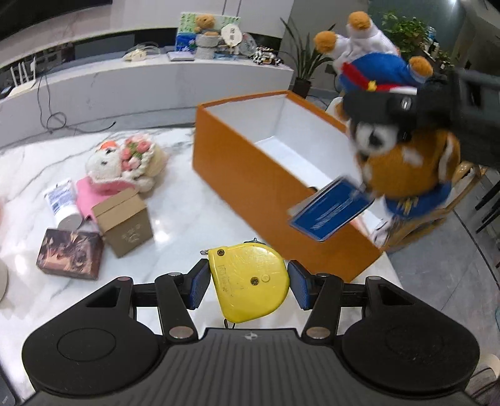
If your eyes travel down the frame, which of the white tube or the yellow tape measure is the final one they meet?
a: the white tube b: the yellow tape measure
b: the yellow tape measure
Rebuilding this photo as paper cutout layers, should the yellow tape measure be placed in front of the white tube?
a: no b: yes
b: yes
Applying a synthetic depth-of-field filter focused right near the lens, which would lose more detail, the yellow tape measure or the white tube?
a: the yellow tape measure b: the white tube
b: the white tube
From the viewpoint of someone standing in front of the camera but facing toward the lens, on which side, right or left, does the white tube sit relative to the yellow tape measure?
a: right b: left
a: right
